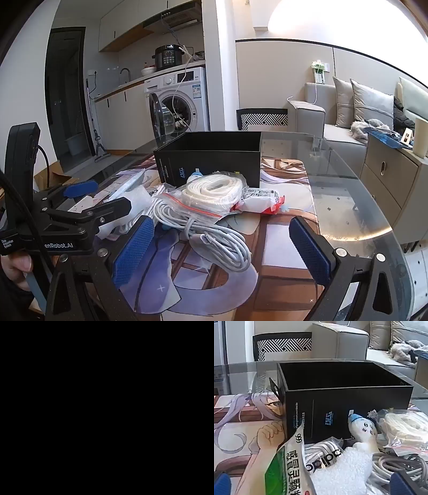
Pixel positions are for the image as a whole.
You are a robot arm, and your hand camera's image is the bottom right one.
**Question:** Find the distance between point [394, 384] and the green medicine sachet at [289, 480].
A. 0.350 m
B. 0.144 m
C. 0.225 m
**Answer:** C.

**Question:** Is the green medicine sachet at [289, 480] or the small plush doll at [363, 432] the nearer one?
A. the green medicine sachet
B. the small plush doll
**Answer:** A.

**Question:** How far is the open black box at [344, 393] from where the picture was taken?
A. 0.517 m
B. 0.336 m
C. 0.218 m
D. 0.797 m
**Answer:** C.

**Question:** how far is it the open black box at [344, 393] to the small plush doll at [363, 432]
A. 0.072 m
B. 0.049 m
**Answer:** B.

**Question:** Tell me how far into the scene point [348, 343] sits, measured from the camera.
A. 1.849 m
B. 0.519 m
C. 0.979 m
**Answer:** C.

**Question:** Could you estimate how far point [393, 361] is from the camera?
A. 1.998 m
B. 0.676 m
C. 1.162 m
**Answer:** C.

**Question:** Calculate the distance from point [260, 377] to point [393, 361].
A. 1.426 m
B. 0.660 m
C. 0.970 m
D. 2.096 m
**Answer:** C.

**Question:** What depth would a depth sensor at the camera report for point [394, 384]?
A. 0.281 m
B. 1.206 m
C. 0.582 m
**Answer:** A.

